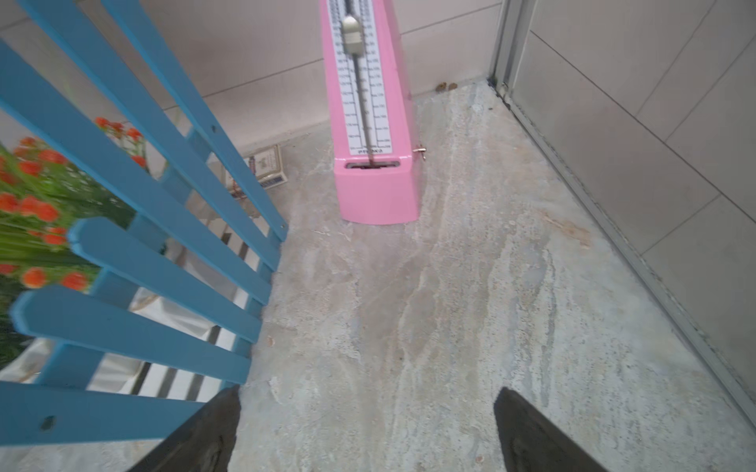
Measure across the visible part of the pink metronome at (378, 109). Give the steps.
Actual size ≈ 7.1 cm
Edge pixels: (329, 114), (410, 106)
Size in the image = √((410 - 329)² + (114 - 106)²) = 81 px
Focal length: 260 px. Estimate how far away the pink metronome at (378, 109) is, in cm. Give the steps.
Depth = focal length · actual size / size in the image = 260 · 7.1 / 81 = 22.8 cm
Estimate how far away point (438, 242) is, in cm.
28.3
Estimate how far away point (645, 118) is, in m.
0.23
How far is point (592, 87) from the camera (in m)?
0.28
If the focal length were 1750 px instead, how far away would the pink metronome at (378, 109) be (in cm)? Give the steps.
Depth = focal length · actual size / size in the image = 1750 · 7.1 / 81 = 153.4 cm
